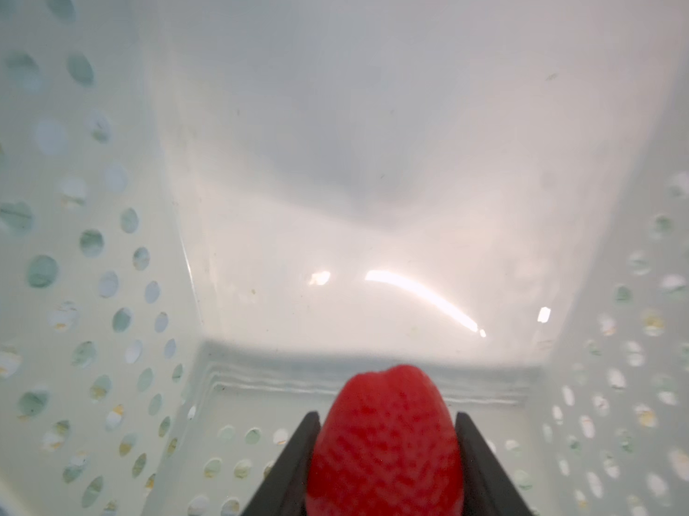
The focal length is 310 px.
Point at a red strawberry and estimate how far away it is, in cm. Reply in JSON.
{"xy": [386, 464], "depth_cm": 7.2}
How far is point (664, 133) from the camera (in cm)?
11.9
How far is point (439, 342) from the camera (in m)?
0.168
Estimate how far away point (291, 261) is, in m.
0.142
